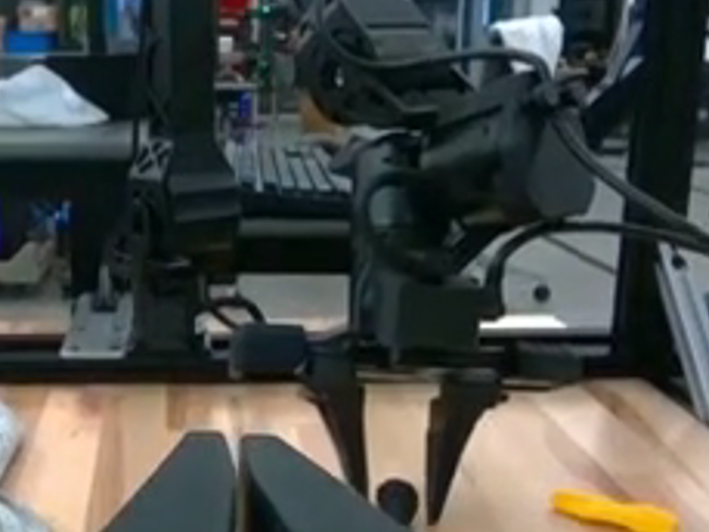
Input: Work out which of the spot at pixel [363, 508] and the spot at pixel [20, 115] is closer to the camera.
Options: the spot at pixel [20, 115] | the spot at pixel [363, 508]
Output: the spot at pixel [363, 508]
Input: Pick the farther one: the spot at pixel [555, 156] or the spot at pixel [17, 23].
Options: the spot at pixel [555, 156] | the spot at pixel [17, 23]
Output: the spot at pixel [17, 23]
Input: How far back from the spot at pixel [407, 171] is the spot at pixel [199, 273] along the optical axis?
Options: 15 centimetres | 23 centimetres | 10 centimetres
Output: 23 centimetres
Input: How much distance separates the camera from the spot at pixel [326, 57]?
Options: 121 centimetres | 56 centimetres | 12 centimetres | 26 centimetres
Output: 56 centimetres
